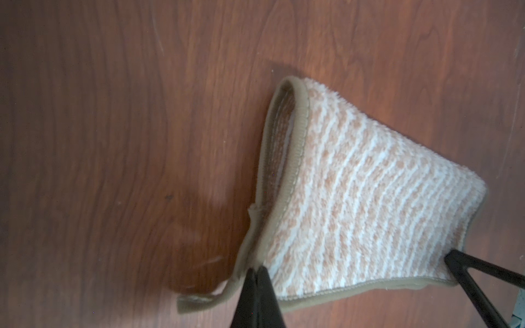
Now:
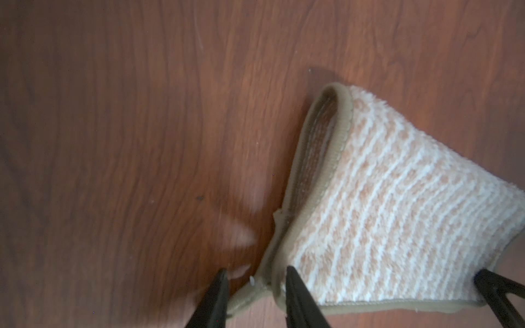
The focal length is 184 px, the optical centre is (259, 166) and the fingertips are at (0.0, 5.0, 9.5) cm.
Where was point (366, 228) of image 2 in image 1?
[333, 215]
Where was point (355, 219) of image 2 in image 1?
[324, 207]
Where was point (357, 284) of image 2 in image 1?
[330, 270]
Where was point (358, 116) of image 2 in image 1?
[314, 104]
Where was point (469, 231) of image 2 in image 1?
[431, 213]
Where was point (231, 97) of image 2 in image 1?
[195, 98]
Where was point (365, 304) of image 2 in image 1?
[341, 290]
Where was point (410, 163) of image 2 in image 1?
[365, 151]
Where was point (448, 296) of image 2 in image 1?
[413, 274]
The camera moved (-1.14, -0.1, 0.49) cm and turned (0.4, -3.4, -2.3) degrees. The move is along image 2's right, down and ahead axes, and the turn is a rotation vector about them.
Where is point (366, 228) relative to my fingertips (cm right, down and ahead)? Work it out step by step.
In image 1: (333, 215)
Lens distortion: small
With the camera's turn undone = (333, 215) rotated by (-0.4, 3.4, 2.3) degrees = (344, 221)
Disparity in x = 344 − 366 = -22 px
Pixels from centre = 344 − 259 = 85 px
Depth = (focal length × move right − pixels from centre × move ahead) ÷ disparity = (184 × (-1.14) − 85 × 0.49) ÷ (-22) = (-209.76 − 41.65) ÷ (-22) = -251.41 ÷ (-22) = 11.4 cm
Right of the camera ≈ 6.6 cm
Down from the camera ≈ 3.6 cm
Offset = (right, down, depth) − fingertips = (6.6, 3.6, 11.4) − (0.0, 5.0, 9.5) = (6.6, -1.4, 1.9) cm
Between the fingers? no
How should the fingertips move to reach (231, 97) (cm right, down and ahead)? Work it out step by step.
In image 1: (195, 98)
Lens distortion: small
With the camera's turn undone = (195, 98) rotated by (-0.4, 3.4, 2.3) degrees = (210, 98)
Disparity in x = 210 − 231 = -21 px
Pixels from centre = 210 − 259 = -49 px
Depth = (focal length × move right − pixels from centre × move ahead) ÷ disparity = (184 × (-1.14) − (-49) × 0.49) ÷ (-21) = (-209.76 − (-24.01)) ÷ (-21) = -185.75 ÷ (-21) = 8.8 cm
Right of the camera ≈ -1.3 cm
Down from the camera ≈ -3.1 cm
Offset = (right, down, depth) − fingertips = (-1.3, -3.1, 8.8) − (0.0, 5.0, 9.5) = (-1.3, -8.1, -0.7) cm
Between the fingers? no
